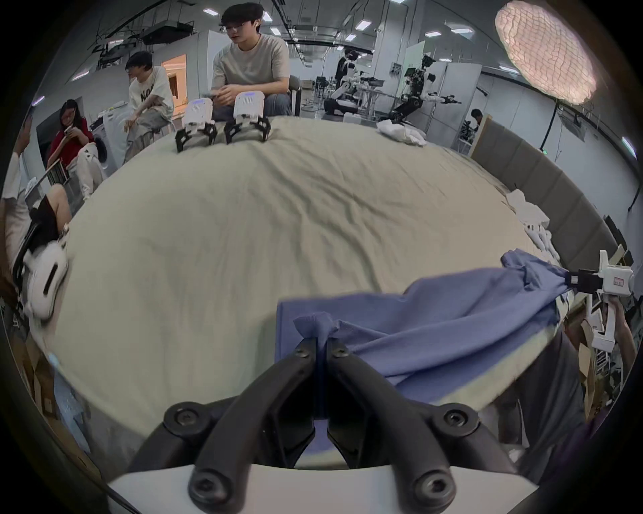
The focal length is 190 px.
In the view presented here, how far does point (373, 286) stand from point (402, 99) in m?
3.029

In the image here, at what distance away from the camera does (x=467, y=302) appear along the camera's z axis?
0.197 meters

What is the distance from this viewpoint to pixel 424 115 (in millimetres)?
2640

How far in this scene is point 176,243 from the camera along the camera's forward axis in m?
0.234

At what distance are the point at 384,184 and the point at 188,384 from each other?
19.13 inches

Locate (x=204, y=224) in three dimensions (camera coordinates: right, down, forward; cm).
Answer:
(-18.6, -5.3, 26.3)

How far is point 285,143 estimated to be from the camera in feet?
1.683

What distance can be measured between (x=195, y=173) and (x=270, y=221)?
0.291m

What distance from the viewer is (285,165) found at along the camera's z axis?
0.404 m

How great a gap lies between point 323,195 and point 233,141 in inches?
18.00

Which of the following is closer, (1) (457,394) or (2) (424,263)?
(1) (457,394)

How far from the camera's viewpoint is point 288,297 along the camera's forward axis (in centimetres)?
20.5

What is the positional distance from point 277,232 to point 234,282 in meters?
0.097

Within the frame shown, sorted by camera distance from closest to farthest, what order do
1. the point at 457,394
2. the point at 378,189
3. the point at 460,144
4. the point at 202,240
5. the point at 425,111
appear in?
the point at 457,394, the point at 202,240, the point at 378,189, the point at 460,144, the point at 425,111

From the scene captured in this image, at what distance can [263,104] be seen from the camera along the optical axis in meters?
0.510

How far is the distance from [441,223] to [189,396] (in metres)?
0.484

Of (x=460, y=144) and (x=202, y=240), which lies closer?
(x=202, y=240)

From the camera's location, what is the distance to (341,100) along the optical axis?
9.789 feet

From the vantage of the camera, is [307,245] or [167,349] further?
[307,245]

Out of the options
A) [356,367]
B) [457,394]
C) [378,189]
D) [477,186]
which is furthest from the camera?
[477,186]

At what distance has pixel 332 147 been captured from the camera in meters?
0.521

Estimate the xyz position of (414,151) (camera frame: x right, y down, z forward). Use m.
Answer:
(0.397, -0.455, 0.669)

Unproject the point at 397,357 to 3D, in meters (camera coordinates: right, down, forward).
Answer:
(0.065, 0.085, 0.140)
